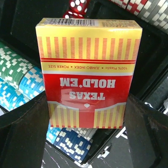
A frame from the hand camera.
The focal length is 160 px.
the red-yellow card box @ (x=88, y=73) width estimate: 0.064 meters.
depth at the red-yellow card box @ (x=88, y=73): 0.114 meters.
